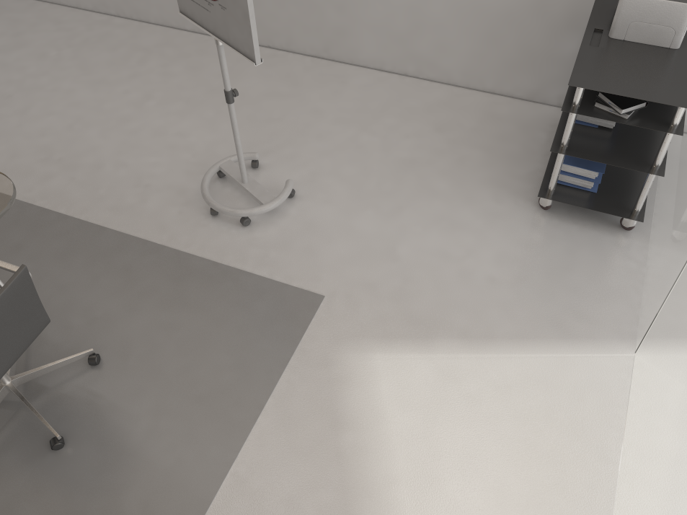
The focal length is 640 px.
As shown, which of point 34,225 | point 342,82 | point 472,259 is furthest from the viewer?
point 342,82

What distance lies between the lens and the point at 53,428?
285 cm

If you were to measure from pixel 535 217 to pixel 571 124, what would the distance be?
0.62 m

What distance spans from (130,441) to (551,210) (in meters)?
2.55

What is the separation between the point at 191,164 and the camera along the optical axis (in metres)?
4.05

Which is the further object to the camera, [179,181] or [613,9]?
[179,181]

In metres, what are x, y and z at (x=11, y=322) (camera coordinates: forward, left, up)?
(2.47, 1.28, -0.25)

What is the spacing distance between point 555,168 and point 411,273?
967 mm

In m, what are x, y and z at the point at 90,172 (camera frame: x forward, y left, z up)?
(4.03, 1.59, 0.54)

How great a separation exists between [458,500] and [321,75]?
10.5ft

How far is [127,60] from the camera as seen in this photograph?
4901 millimetres

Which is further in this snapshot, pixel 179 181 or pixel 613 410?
pixel 179 181

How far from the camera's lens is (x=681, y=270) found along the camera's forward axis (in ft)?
8.50

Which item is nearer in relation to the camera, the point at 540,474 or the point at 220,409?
the point at 540,474

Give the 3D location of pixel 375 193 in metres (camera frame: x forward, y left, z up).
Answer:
(3.83, -0.19, 0.38)

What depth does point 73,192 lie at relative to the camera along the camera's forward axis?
3902 mm

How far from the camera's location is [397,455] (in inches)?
107

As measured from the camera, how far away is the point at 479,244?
3529mm

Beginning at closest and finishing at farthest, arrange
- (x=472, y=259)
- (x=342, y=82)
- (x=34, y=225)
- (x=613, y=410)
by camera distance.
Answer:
(x=613, y=410) → (x=472, y=259) → (x=34, y=225) → (x=342, y=82)

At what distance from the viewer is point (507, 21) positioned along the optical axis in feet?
13.4

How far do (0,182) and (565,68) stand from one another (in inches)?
133

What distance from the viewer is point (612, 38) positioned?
3.32m

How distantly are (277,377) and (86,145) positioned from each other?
7.38 ft
